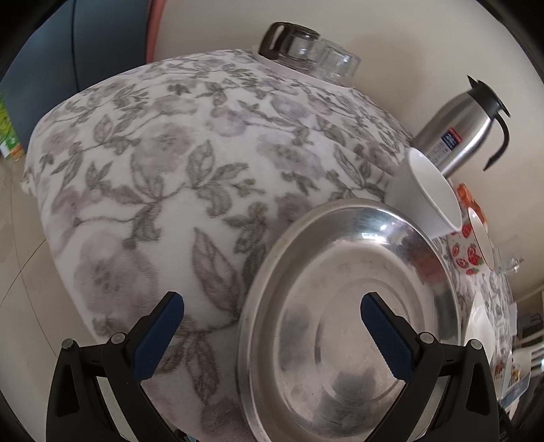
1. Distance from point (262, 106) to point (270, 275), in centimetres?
approximately 23.0cm
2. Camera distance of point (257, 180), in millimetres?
approximately 180mm
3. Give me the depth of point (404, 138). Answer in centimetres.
approximately 38.0cm
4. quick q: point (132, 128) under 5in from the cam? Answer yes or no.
no
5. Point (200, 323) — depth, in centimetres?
approximately 11.6cm
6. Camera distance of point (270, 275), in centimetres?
approximately 11.2cm
